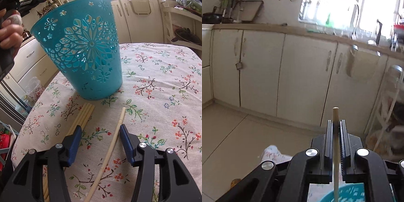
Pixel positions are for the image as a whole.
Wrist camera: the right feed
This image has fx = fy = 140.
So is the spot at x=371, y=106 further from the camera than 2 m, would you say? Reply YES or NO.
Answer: NO
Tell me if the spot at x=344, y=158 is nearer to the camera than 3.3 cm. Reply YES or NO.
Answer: NO
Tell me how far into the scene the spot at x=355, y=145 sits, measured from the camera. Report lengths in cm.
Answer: 8.5 cm
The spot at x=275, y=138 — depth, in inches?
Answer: 41.3 in
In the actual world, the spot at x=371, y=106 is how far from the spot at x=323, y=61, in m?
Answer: 0.490 m
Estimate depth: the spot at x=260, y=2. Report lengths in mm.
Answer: 1277 mm
